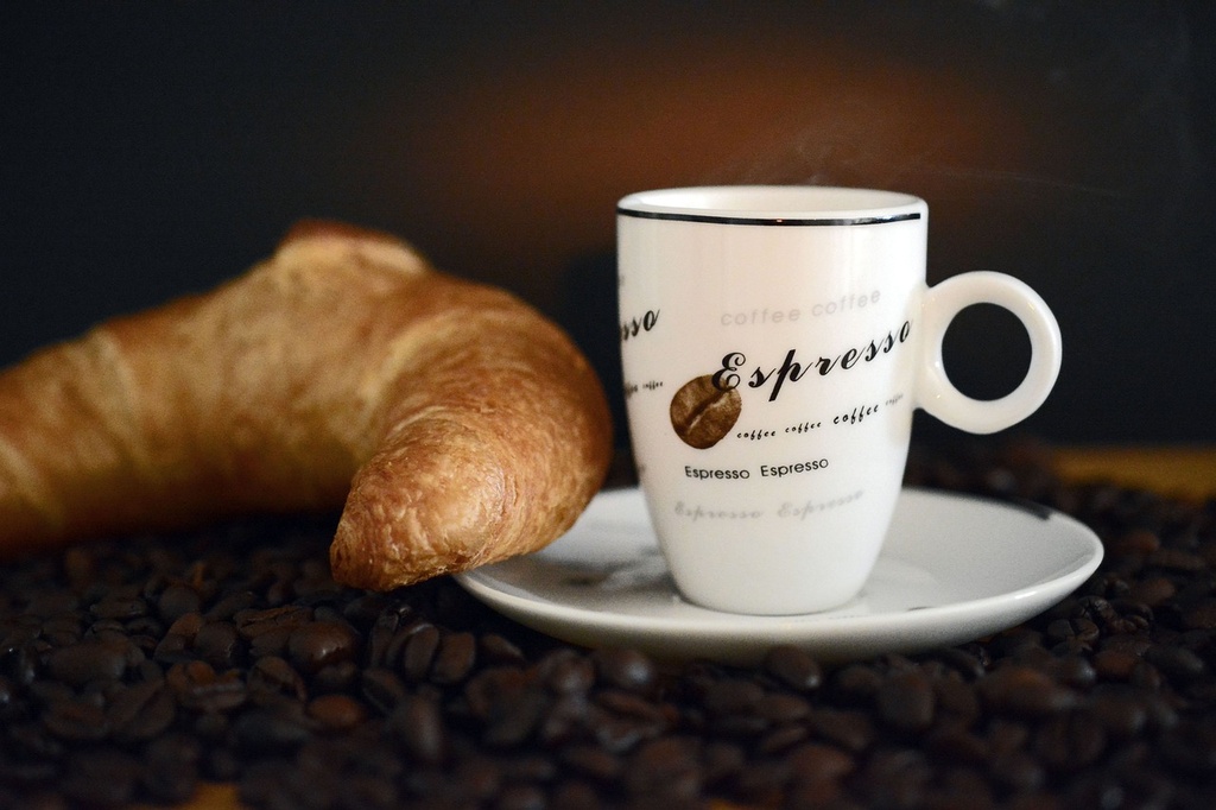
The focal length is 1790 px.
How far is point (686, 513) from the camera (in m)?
0.336
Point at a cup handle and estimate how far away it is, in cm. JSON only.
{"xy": [1039, 352], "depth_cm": 32.5}
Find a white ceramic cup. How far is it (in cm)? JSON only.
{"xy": [792, 380], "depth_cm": 31.8}
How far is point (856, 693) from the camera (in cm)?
29.4
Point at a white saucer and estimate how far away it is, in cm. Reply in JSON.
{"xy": [895, 606], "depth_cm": 33.8}
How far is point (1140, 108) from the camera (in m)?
0.444
